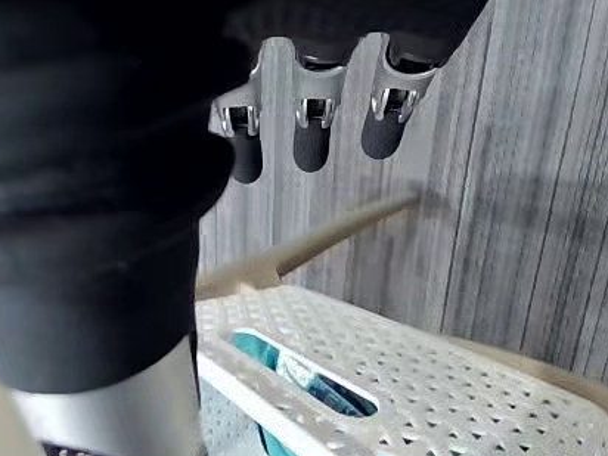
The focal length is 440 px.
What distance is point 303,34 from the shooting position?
0.246ft

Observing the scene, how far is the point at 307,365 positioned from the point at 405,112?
0.155m

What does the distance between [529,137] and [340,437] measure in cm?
51.4

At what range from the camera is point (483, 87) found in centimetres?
60.4

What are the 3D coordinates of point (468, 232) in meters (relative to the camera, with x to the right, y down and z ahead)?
(0.245, 0.007, 0.672)

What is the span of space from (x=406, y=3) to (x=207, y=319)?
0.281 meters

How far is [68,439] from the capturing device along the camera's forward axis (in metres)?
0.066

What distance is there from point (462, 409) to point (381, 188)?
582mm

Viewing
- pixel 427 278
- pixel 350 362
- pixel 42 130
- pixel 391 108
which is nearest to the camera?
pixel 42 130

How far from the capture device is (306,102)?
0.167 meters

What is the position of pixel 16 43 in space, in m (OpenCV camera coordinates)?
(-0.026, -0.016, 0.038)

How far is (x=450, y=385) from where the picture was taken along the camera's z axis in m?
0.239

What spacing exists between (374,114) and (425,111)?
543 millimetres

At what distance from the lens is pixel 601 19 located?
492mm

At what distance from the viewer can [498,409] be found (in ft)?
0.724

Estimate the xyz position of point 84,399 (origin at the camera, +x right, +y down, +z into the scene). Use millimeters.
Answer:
(-31, 25, 64)

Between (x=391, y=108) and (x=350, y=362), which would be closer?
(x=391, y=108)

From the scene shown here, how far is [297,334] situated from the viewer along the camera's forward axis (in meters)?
0.291

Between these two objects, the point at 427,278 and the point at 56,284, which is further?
the point at 427,278

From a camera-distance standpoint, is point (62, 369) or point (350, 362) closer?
point (62, 369)

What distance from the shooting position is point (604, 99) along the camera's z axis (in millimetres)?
509

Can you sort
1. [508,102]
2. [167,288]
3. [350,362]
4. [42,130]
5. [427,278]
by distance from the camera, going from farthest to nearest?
[427,278] > [508,102] > [350,362] > [167,288] > [42,130]

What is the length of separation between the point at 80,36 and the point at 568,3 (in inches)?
24.52
